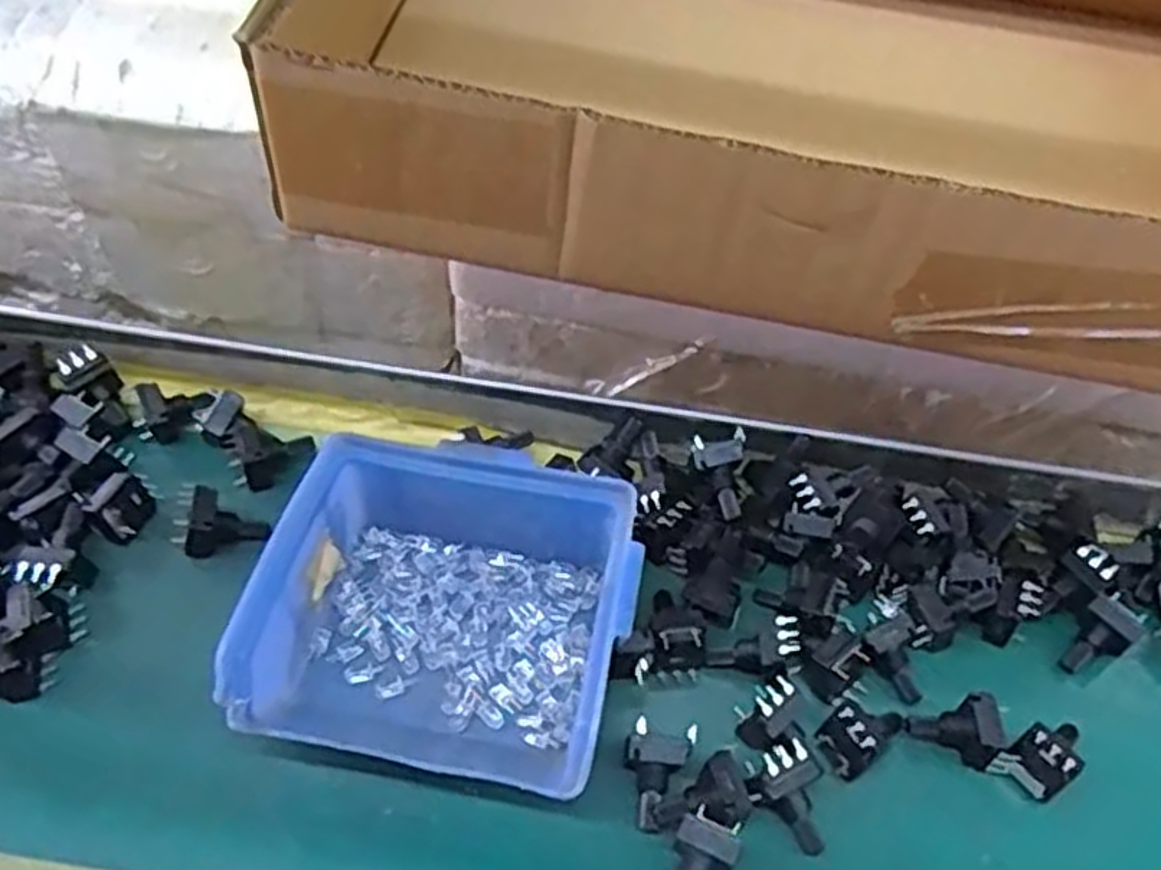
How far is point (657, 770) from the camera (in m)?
0.275
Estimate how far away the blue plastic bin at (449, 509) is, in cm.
29.2
